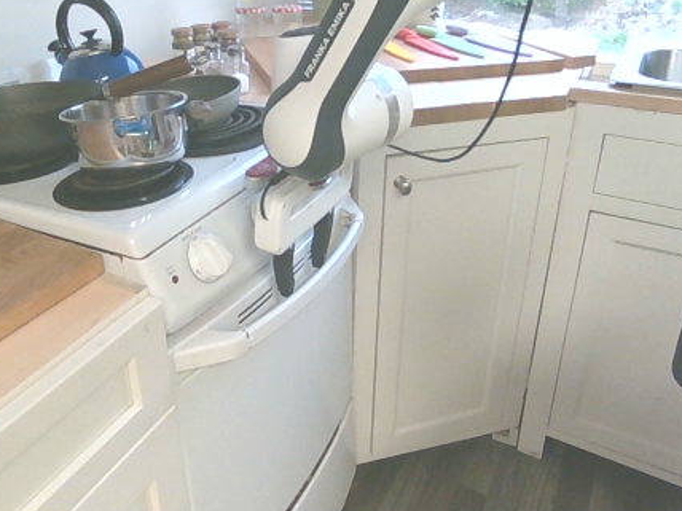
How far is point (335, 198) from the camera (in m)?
0.866
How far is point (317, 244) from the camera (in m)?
0.895
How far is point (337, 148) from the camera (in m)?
0.612
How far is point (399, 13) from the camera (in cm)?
53.9
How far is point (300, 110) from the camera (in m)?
0.615
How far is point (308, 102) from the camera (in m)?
0.610
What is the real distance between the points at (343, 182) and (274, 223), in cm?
17.5
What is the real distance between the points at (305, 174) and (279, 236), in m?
0.131
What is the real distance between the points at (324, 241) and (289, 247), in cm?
10.5
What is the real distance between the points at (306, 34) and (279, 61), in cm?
4.4
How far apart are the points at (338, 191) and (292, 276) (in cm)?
13.6
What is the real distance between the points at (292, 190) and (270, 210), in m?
0.040
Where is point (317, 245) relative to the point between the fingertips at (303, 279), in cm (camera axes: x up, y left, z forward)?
4.5, -2.2, 1.6
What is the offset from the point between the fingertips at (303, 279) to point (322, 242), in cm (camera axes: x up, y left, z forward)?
5.0, -2.8, 0.9
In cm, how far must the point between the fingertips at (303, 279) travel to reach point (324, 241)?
6.1
